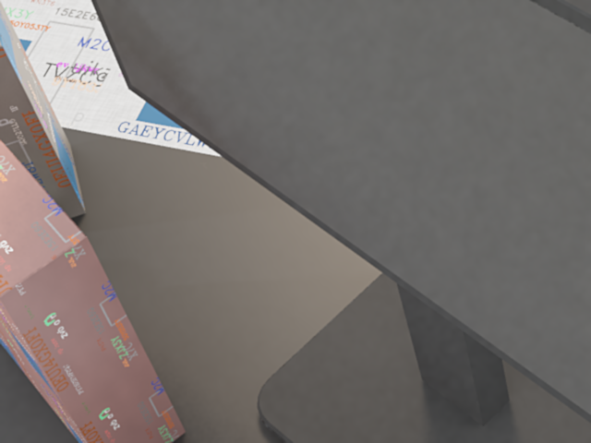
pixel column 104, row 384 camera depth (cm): 101.3
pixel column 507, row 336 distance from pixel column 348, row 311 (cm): 25.0
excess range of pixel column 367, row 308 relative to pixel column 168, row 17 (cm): 17.4
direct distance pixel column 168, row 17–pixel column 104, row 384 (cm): 23.4
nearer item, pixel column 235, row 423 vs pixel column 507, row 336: pixel column 507, row 336
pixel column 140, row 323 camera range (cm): 116.0
